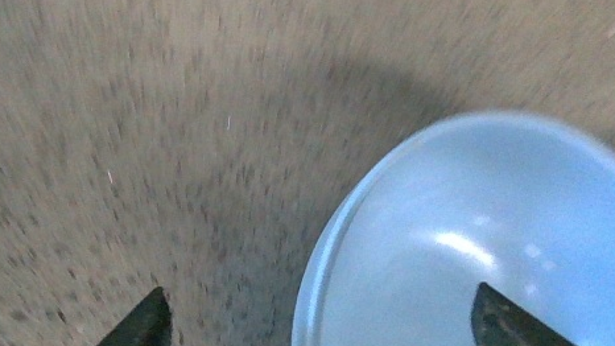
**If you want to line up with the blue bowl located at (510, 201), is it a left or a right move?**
Right.

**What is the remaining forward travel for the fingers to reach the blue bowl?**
0.089m.

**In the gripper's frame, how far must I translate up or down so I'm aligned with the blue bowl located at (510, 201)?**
Down by 0.030m.

